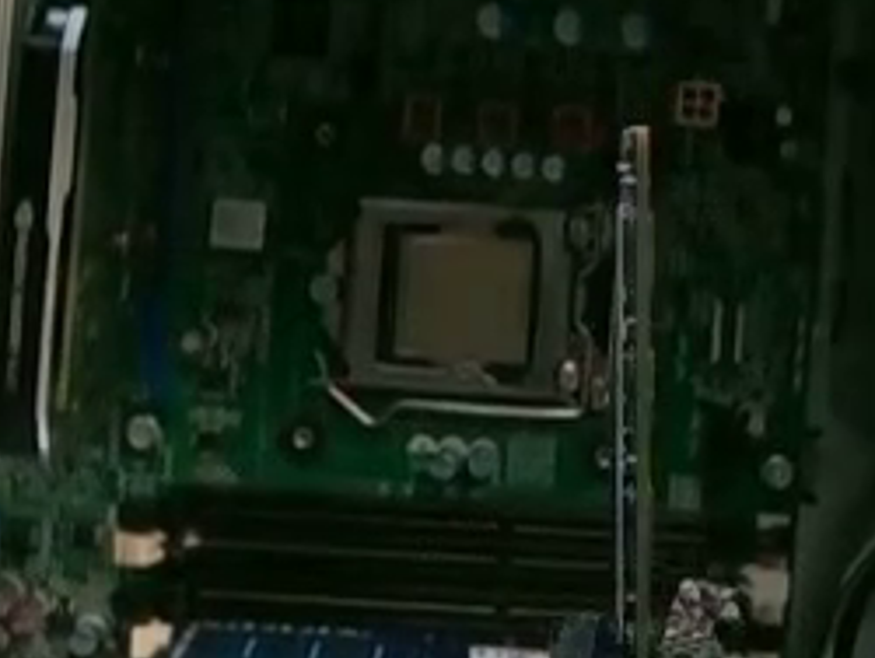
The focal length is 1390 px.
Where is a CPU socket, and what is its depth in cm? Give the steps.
Position in the image: (456, 302)
Endpoints: (349, 294), (568, 315)
Size in pixels = sqrt((568 - 349)^2 + (315 - 294)^2) = 220 px
Real size ≈ 5.4 cm
Distance = focal length * real size / size in pixels = 1390 * 5.4 / 220 = 34.1 cm
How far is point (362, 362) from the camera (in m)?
0.341
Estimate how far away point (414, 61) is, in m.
0.345
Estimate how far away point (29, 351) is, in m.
0.272
